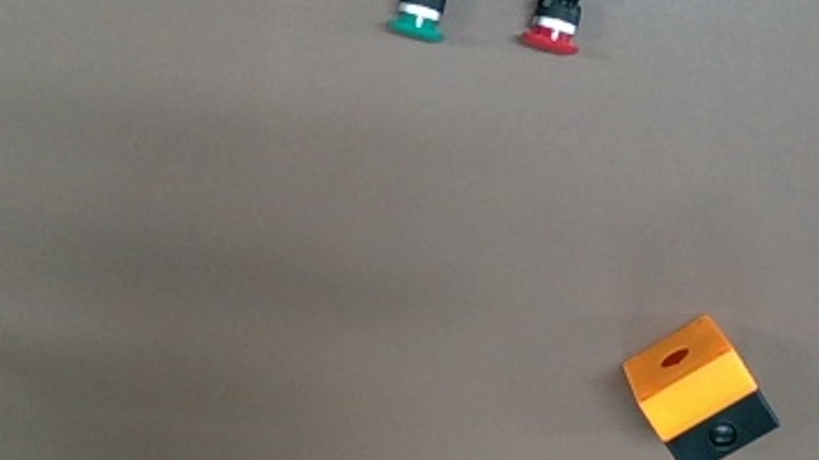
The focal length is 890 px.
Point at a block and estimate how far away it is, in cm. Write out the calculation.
Pixel: (698, 397)
Endpoints: (665, 340), (731, 450)
Apparent size = √((731 − 665)² + (450 − 340)²) = 128 px
True size ≈ 8.8 cm
Depth = focal length × true size ÷ apparent size = 890 × 8.8 ÷ 128 = 61.2 cm
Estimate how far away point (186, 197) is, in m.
0.634
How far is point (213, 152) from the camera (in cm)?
62.4
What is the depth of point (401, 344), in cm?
65.9
